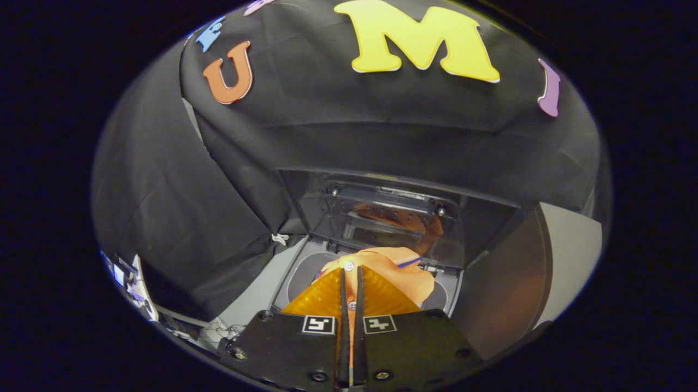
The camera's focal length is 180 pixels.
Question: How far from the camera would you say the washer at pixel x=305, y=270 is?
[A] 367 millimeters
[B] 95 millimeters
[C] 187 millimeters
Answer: A

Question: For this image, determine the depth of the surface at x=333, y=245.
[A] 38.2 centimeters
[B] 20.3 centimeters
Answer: A

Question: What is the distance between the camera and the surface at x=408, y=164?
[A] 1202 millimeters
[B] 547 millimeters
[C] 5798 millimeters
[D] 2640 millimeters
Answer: B

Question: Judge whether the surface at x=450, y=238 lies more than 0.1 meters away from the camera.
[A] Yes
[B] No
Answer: A

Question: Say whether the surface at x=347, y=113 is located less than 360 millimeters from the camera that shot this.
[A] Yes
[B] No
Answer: B

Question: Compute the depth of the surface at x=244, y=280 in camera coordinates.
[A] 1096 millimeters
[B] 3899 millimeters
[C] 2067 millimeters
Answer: A

